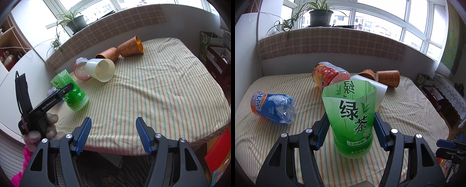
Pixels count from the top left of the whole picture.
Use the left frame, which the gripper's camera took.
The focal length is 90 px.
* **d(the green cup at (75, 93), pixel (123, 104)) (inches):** 5.1
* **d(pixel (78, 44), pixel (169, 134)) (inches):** 24.5
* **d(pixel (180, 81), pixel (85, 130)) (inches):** 8.7
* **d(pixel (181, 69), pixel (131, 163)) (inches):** 14.1
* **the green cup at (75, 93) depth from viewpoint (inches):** 8.8
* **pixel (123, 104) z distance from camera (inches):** 8.2
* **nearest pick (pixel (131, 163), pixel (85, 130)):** pixel (85, 130)
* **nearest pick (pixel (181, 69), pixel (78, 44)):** pixel (181, 69)
